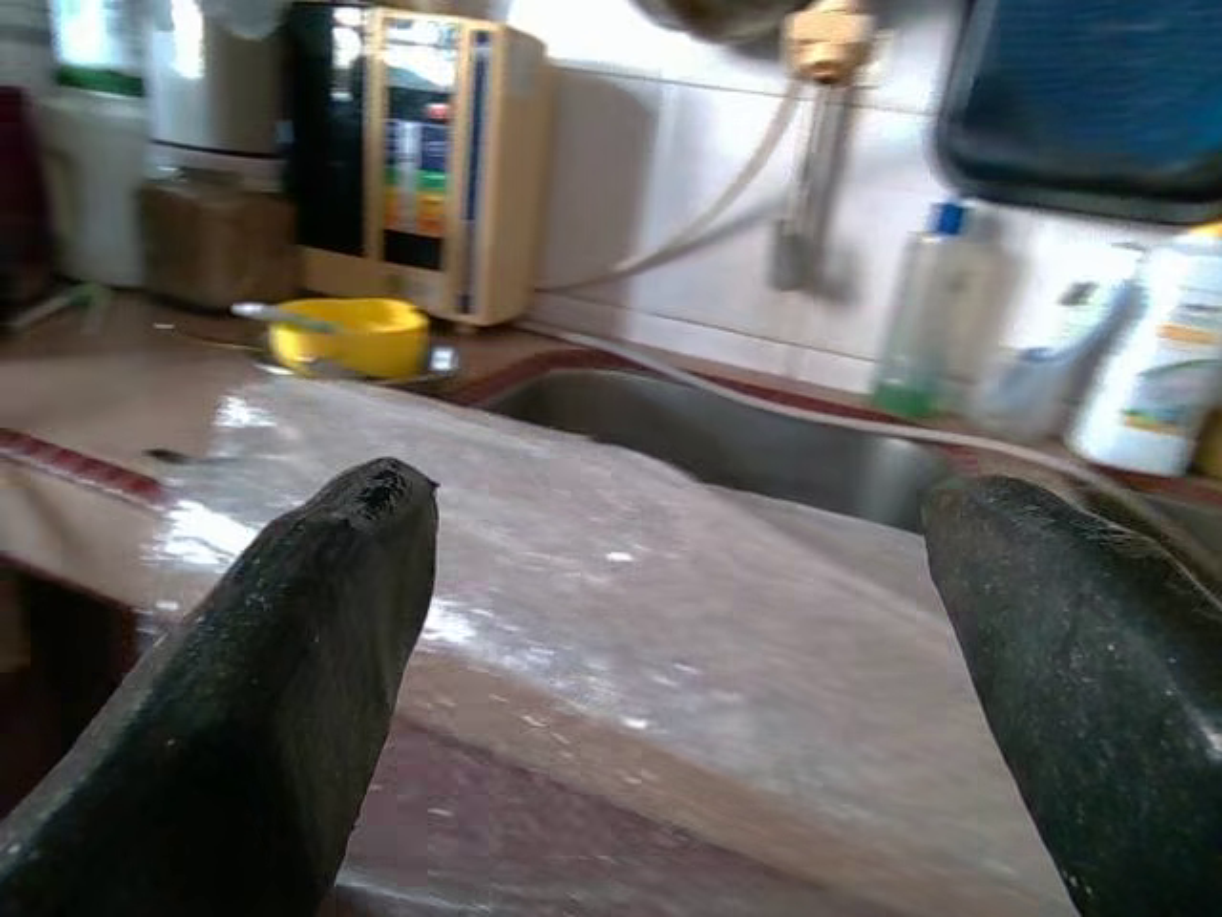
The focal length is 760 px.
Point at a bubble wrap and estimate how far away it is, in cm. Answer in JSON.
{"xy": [728, 663], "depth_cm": 30.7}
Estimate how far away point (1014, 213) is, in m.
0.710
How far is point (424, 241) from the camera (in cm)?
73.3
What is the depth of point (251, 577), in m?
0.068
